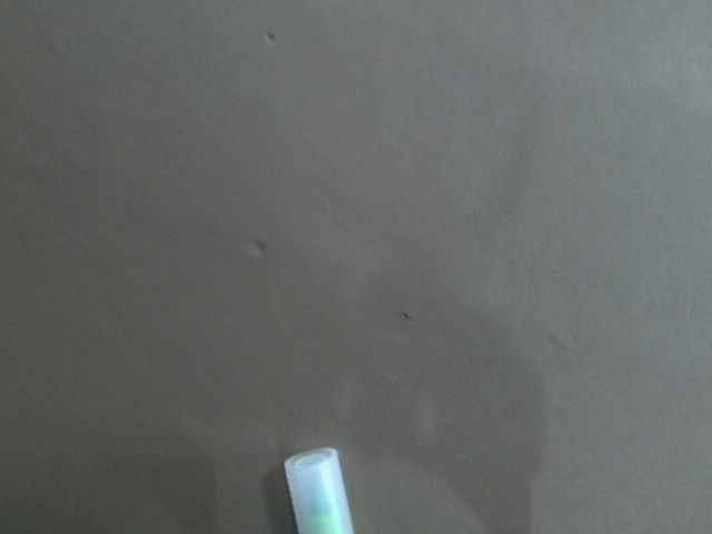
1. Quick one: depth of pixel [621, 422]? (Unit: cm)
Its depth is about 15.6 cm.
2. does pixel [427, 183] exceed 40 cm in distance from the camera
No
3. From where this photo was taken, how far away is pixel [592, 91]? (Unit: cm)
It's about 15.8 cm away.
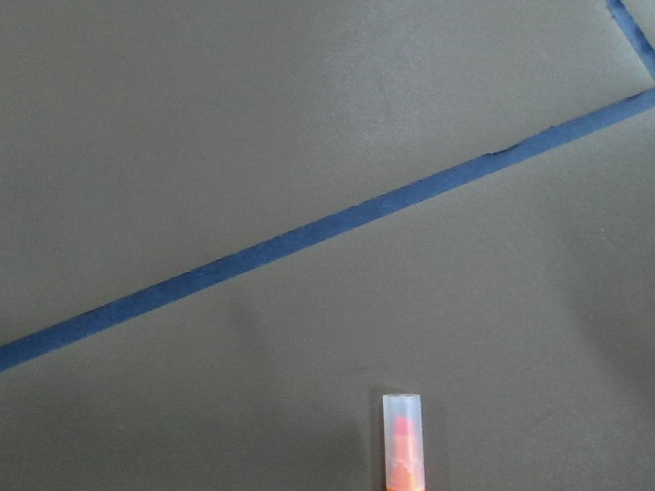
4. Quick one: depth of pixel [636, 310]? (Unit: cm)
Its depth is about 22.3 cm.
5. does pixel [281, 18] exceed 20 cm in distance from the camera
Yes
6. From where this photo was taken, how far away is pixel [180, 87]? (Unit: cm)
It's about 23.4 cm away.
